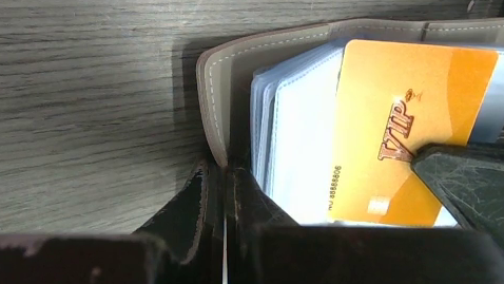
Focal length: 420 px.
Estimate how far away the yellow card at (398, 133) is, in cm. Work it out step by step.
Actual size ~ 5.2 cm
Opposite edges: (335, 129), (467, 139)
Size in pixels = sqrt((467 - 335)**2 + (139 - 129)**2) = 132 px
Depth = focal length * actual size / size in pixels = 420 * 5.2 / 132 = 16.5 cm
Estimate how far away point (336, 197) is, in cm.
17.8
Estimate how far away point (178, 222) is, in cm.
8.6
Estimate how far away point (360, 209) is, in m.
0.180
